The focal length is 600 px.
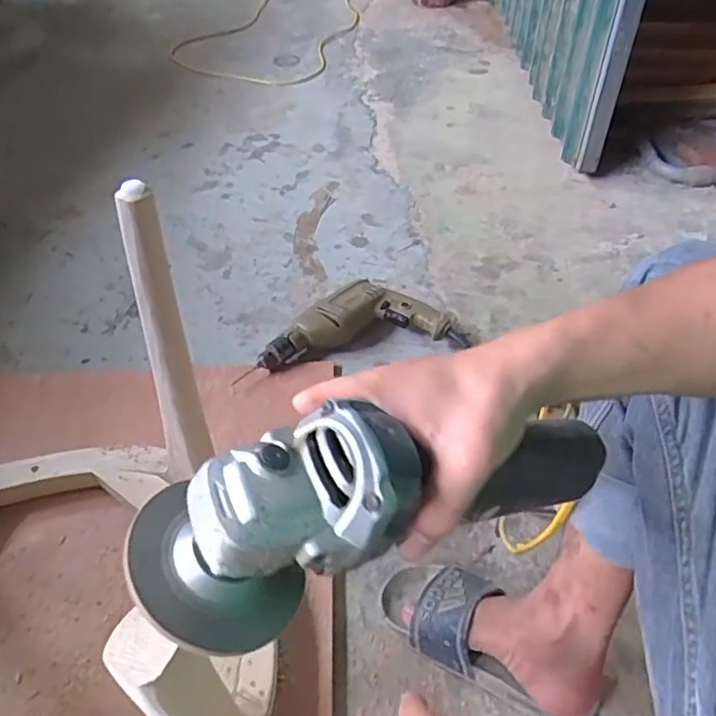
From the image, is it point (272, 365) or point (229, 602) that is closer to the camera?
point (229, 602)

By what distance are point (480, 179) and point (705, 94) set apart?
22.01 inches

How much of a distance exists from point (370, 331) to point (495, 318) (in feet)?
0.719

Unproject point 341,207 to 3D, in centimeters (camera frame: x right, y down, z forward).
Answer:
(-3.6, -33.5, 132.5)

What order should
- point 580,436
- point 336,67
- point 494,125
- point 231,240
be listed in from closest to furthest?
1. point 580,436
2. point 231,240
3. point 494,125
4. point 336,67

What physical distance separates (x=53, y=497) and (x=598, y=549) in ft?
2.295

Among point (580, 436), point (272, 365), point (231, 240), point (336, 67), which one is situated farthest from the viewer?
point (336, 67)

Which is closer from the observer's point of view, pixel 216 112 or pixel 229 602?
pixel 229 602

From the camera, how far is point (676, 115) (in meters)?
1.417

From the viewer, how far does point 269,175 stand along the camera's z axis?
55.98 inches

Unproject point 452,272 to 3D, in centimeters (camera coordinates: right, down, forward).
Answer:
(18.2, -16.6, 116.0)

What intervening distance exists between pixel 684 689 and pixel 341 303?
2.345 ft

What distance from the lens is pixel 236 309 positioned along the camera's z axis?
3.668 ft

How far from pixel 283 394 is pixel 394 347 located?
0.683 ft

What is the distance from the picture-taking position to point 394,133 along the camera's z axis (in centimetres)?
154.8

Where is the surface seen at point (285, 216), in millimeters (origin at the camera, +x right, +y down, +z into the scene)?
(-162, -317, 1330)

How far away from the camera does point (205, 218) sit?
1331 mm

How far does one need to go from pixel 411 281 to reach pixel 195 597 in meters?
0.921

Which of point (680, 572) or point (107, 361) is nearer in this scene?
point (680, 572)

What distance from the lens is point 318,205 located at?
132.0cm

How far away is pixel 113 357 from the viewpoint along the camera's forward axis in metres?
1.042

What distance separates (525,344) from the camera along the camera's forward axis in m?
0.323

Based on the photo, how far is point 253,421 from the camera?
36.78 inches
